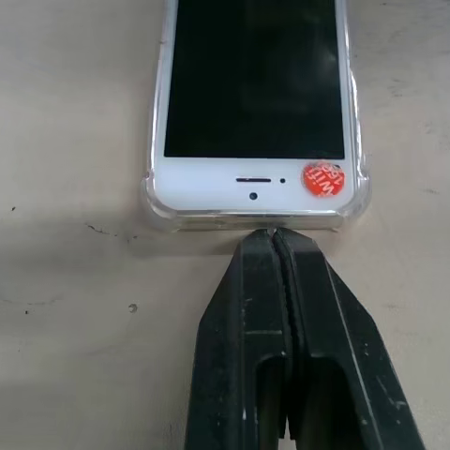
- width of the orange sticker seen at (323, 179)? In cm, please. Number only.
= 1.1
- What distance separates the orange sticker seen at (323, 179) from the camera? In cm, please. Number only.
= 10.1
